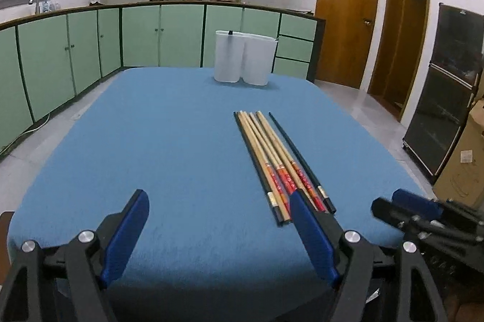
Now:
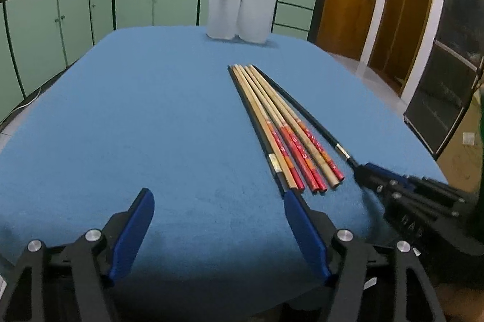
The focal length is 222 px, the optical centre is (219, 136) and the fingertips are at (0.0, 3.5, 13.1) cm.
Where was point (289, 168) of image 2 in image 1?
[283, 203]
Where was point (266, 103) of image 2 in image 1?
[266, 148]
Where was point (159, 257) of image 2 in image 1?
[164, 271]
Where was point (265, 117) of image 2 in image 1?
[266, 161]
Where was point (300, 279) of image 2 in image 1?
[299, 292]
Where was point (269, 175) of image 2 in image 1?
[267, 209]
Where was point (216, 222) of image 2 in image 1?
[218, 244]
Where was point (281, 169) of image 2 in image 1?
[277, 204]
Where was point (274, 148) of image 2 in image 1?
[272, 187]
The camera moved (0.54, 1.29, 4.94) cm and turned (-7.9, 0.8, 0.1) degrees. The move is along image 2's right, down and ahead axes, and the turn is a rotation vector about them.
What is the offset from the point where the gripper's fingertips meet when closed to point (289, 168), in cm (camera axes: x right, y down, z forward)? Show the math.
In image 1: (283, 203)
Lens distortion: too large to triangulate
Estimated depth ≈ 17.9 cm
Right of the camera ≈ 5.9 cm
Down from the camera ≈ 2.6 cm
Offset = (right, down, depth) − fingertips = (5.9, 2.6, 17.9) − (0.0, 3.5, 13.1) = (5.9, -0.9, 4.8) cm
Would closing now pinch that exact spot? no
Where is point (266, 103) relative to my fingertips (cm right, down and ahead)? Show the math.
In image 1: (266, 148)
Lens distortion: too large to triangulate
Estimated depth ≈ 25.5 cm
Right of the camera ≈ 5.5 cm
Down from the camera ≈ -4.0 cm
Offset = (right, down, depth) − fingertips = (5.5, -4.0, 25.5) − (0.0, 3.5, 13.1) = (5.5, -7.5, 12.4) cm
Would closing now pinch that exact spot? no
